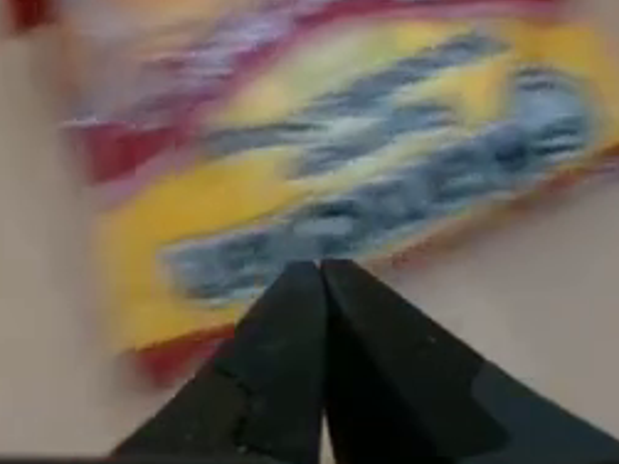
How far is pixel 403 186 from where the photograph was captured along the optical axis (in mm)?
157

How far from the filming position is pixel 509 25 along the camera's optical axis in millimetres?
166

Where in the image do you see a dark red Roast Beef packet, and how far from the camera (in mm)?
[336,176], 157 mm

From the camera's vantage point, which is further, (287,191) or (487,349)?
(487,349)

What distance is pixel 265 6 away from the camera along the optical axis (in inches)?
6.55

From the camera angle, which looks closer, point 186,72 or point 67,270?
point 186,72

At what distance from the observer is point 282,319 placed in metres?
0.085

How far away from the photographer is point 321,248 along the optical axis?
0.513ft

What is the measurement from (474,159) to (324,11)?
0.144 feet

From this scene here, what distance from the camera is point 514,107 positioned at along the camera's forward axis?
6.42 inches

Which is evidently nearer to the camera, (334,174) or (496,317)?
(334,174)

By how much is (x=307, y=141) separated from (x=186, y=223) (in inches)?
1.14

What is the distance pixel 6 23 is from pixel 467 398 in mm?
176

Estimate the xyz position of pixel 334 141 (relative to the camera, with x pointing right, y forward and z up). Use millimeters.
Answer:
(5, 158, 18)

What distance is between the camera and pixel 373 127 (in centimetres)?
15.9

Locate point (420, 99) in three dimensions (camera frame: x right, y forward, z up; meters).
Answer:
(0.022, 0.161, 0.027)

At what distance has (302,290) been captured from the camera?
95mm

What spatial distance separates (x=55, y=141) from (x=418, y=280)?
0.312 ft
